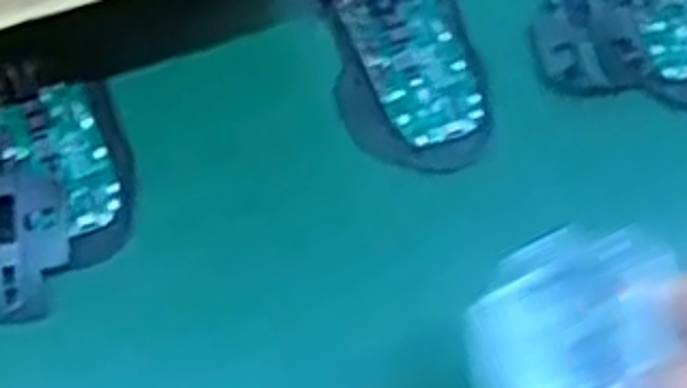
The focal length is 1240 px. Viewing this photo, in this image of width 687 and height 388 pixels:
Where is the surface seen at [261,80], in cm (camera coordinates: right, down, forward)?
(-4.1, -5.6, 61.8)

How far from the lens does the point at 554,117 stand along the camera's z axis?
62.3cm

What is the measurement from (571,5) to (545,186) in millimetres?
105

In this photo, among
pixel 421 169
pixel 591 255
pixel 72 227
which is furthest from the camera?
pixel 421 169

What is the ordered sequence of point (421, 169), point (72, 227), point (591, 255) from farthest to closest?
point (421, 169), point (72, 227), point (591, 255)

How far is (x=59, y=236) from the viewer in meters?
0.548

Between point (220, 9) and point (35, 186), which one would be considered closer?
point (35, 186)

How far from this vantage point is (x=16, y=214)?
545mm

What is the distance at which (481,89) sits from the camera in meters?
0.621

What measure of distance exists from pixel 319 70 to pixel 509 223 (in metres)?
0.118

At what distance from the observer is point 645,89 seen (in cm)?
63.3

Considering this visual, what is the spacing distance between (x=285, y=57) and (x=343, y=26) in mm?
33

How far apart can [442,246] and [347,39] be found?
0.112 m

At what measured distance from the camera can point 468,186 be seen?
60.5 centimetres

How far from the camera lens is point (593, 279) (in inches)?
19.74

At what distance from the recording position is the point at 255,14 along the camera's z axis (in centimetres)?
61.8

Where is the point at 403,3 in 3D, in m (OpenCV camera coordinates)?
(0.030, -0.096, 0.631)

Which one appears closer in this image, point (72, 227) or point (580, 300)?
point (580, 300)

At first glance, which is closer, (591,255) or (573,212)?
(591,255)

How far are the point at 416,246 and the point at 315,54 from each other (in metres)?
0.107

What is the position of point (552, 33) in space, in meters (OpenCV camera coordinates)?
(0.105, -0.082, 0.643)

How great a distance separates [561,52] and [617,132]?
49 mm

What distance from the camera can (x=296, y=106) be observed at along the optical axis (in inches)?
24.33
